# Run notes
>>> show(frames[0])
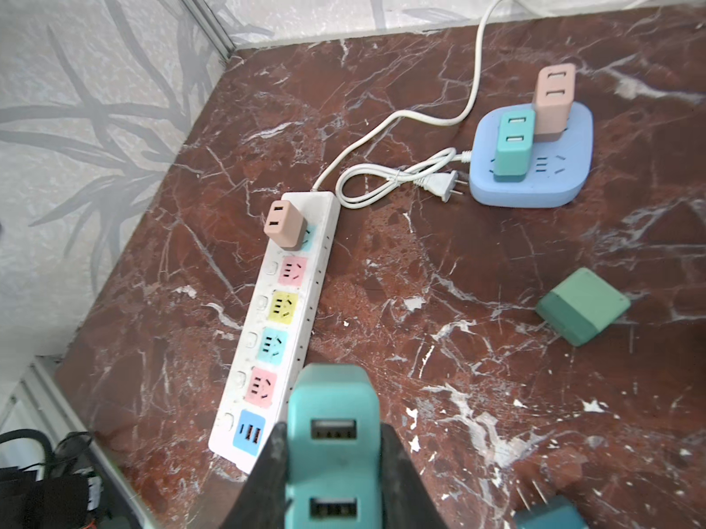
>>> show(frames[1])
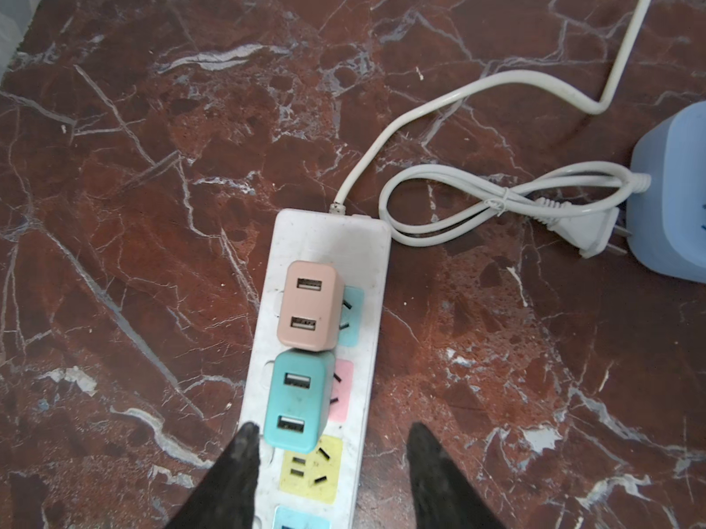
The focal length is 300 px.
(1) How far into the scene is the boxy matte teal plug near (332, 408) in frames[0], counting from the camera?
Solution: 0.082 meters.
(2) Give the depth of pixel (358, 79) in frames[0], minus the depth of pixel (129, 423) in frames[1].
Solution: 0.254 meters.
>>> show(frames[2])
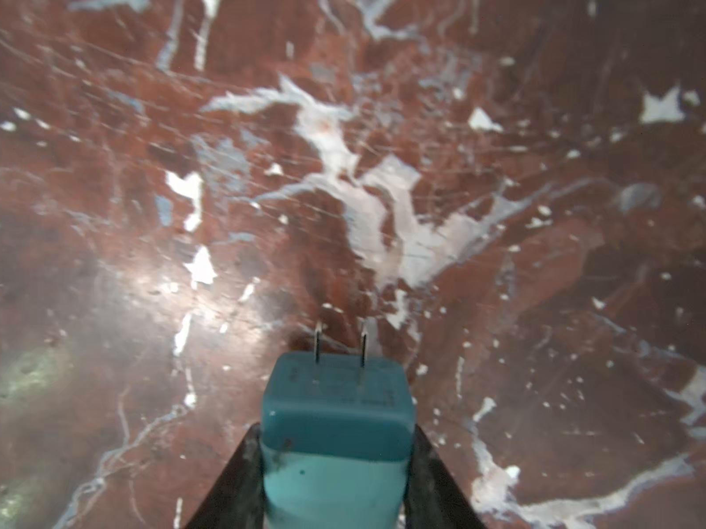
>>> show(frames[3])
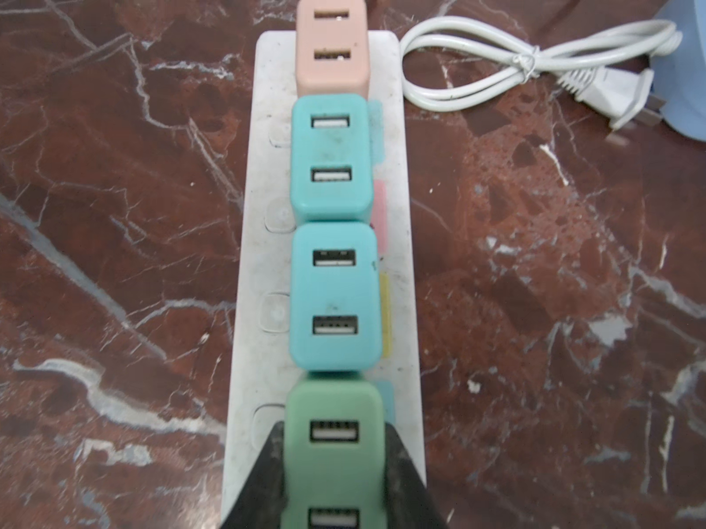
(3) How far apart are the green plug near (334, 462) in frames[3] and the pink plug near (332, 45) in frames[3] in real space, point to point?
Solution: 0.121 meters.
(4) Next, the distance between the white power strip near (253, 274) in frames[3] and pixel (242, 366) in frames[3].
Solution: 0.036 meters.
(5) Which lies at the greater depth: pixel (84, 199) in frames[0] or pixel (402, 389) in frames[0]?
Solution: Pixel (84, 199) in frames[0].
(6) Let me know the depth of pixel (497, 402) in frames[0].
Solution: 0.270 meters.
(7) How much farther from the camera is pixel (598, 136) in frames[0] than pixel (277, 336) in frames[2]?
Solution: 0.218 meters.
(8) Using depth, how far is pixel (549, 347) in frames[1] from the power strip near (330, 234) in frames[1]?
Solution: 0.160 meters.
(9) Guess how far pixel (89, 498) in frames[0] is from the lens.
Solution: 0.352 meters.
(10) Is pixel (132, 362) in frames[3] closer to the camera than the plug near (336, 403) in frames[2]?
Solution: No.
